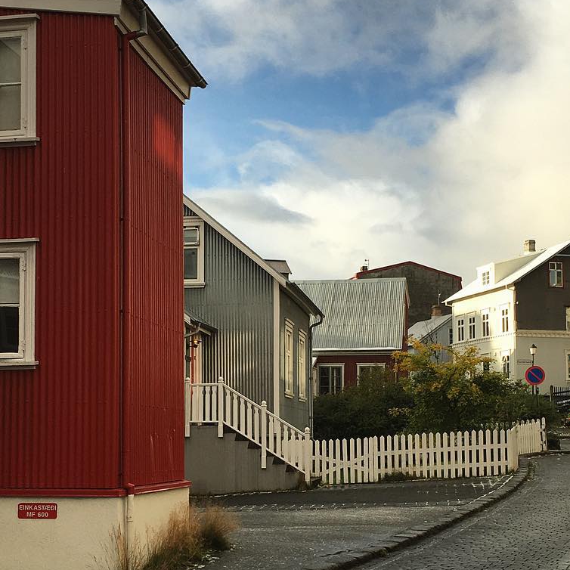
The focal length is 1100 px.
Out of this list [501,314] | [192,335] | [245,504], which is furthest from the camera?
[501,314]

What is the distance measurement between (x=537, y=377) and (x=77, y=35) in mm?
26225

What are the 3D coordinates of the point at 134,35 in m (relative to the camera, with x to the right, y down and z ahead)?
(-1.79, -2.98, 13.18)

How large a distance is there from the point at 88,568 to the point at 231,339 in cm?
1788

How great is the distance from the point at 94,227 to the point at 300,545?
5479mm

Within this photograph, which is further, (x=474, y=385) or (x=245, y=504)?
(x=474, y=385)

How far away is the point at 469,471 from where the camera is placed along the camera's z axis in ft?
90.7

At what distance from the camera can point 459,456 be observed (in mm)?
27683

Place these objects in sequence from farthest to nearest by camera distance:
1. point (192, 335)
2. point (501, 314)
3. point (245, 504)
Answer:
point (501, 314) > point (192, 335) > point (245, 504)

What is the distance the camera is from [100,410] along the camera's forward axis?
1225 centimetres

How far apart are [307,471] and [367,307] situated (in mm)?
35440

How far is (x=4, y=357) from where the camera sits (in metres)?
12.4

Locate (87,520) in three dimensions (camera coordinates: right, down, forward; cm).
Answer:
(-218, 260, 1207)

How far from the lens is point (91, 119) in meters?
12.7

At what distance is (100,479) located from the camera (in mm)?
12156

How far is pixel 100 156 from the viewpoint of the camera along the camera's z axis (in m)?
12.7

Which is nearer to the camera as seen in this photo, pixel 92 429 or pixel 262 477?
pixel 92 429

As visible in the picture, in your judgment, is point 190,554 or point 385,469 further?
point 385,469

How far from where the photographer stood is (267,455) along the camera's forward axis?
25.5 metres

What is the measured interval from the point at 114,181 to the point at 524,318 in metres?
56.2

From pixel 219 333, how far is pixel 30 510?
17562 millimetres

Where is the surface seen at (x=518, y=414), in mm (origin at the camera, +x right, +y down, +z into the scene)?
(7140, 3964, 34015)

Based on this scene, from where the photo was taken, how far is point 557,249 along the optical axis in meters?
67.2
